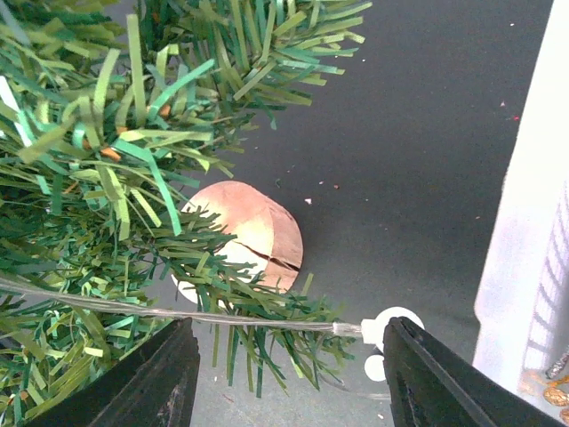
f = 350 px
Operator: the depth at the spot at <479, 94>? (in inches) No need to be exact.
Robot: 10 in
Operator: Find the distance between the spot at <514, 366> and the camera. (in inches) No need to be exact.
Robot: 5 in
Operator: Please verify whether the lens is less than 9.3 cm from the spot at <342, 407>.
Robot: no
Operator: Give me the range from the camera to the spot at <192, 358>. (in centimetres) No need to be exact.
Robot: 9 cm
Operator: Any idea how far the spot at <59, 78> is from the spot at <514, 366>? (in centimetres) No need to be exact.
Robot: 15 cm
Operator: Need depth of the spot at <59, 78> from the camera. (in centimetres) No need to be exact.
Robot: 6 cm
